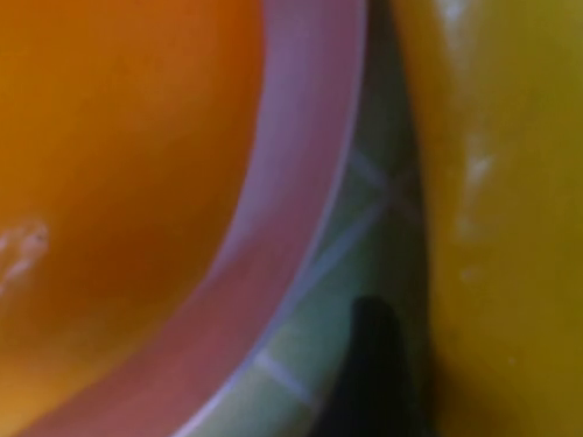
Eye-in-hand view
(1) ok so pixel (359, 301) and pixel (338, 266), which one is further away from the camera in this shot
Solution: Farther: pixel (338, 266)
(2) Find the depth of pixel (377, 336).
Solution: Roughly 4.0 inches from the viewpoint.
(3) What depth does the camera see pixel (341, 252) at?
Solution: Somewhere near 5.3 inches.
